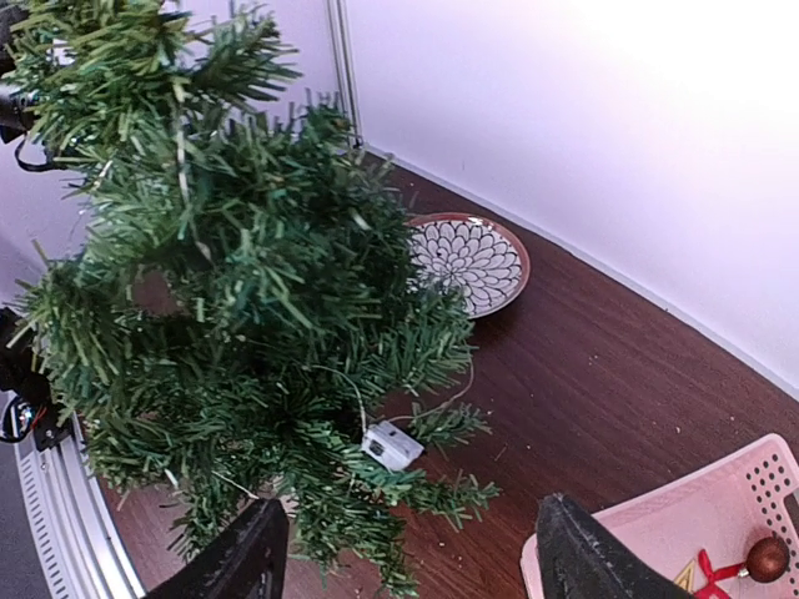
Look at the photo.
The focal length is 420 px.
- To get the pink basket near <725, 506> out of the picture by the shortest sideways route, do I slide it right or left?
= right
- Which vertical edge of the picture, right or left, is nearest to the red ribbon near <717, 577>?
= right
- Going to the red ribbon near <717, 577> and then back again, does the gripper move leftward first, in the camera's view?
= no
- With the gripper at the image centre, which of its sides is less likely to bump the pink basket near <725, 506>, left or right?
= left
